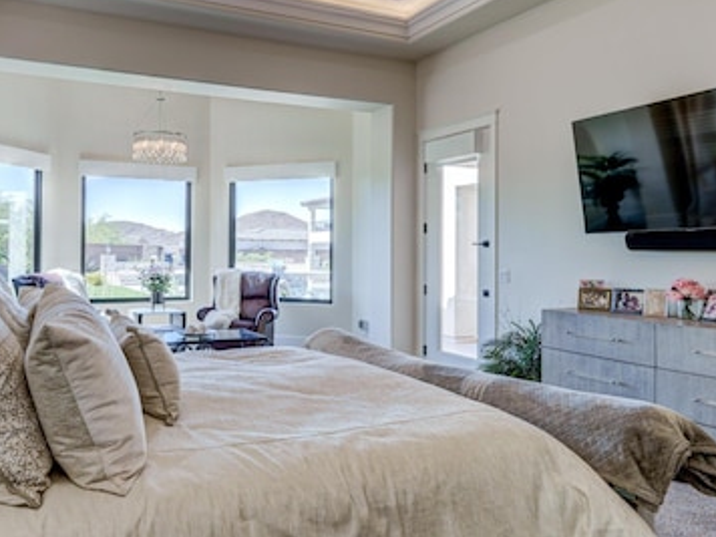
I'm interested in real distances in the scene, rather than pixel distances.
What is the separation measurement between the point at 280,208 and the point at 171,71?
3.59 m

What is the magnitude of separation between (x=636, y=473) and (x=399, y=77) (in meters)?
4.87

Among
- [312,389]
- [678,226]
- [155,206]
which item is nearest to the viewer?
[312,389]

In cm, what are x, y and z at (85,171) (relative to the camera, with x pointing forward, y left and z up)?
(702, 345, 123)

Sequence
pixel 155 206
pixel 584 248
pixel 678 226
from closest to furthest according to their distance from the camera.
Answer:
pixel 678 226, pixel 584 248, pixel 155 206

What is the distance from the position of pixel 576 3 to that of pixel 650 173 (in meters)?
1.50

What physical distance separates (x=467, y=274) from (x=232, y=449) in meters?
4.82

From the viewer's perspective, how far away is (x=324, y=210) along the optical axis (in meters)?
8.06

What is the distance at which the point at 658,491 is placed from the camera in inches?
72.9

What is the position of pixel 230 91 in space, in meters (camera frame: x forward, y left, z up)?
(5.14, 1.15, 1.59)

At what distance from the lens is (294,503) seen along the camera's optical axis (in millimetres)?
1432

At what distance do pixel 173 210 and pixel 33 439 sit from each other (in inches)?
276

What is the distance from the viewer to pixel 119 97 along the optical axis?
7211mm

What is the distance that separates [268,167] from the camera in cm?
793

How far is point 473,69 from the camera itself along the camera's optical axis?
5.47 m

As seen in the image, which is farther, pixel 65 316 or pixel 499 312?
pixel 499 312

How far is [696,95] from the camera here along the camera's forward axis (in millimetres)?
3766

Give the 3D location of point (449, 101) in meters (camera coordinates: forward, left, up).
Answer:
(5.73, -0.81, 1.57)

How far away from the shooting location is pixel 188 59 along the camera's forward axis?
4781 mm

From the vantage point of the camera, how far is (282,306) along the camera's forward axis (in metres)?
8.07

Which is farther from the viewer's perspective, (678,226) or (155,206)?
(155,206)

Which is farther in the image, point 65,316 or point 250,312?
point 250,312

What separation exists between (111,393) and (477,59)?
4.85 m
